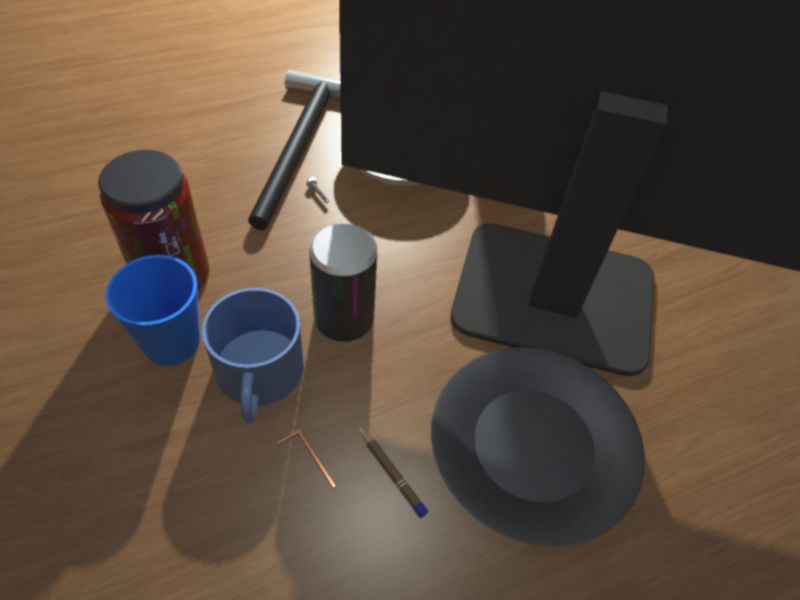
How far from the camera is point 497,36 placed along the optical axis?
22.02 inches

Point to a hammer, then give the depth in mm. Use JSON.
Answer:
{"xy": [294, 142], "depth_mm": 889}

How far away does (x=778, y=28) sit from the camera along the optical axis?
1.631 feet

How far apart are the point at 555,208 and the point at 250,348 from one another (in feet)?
1.133

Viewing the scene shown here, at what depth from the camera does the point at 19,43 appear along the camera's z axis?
1.022 meters

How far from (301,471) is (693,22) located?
1.646ft

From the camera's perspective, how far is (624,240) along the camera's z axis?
85.5cm

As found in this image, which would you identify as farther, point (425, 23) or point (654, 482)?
point (654, 482)

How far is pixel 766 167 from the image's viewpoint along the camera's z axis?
587 mm

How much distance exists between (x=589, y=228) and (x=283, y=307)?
1.015 feet

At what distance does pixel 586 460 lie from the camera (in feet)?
2.203

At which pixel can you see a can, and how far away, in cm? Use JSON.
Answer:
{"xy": [343, 281], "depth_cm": 65.3}

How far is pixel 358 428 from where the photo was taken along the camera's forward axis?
0.682 metres

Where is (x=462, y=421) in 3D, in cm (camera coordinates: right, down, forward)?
(6.2, 12.0, 68.2)

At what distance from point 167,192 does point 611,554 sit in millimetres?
527

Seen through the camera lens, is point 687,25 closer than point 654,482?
Yes

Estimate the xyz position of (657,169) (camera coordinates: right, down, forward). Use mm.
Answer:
(231, -117, 618)

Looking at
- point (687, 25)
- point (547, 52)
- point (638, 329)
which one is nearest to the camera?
point (687, 25)

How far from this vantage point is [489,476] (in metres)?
0.656
